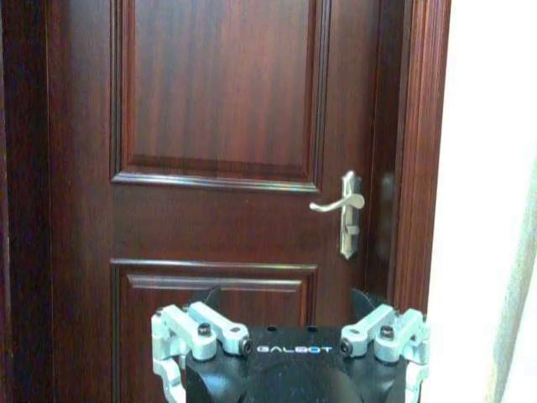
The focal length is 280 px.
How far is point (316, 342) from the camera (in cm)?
15.9
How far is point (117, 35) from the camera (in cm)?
60.1
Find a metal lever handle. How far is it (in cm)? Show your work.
Position in the image: (355, 201)
Edges: (309, 206), (364, 200)
Apparent size = sqrt((364 - 309)^2 + (206 - 200)^2) = 55 px
Physical size ≈ 12.3 cm
Distance = focal length * physical size / apparent size = 280 * 12.3 / 55 = 62.6 cm
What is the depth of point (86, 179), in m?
0.616
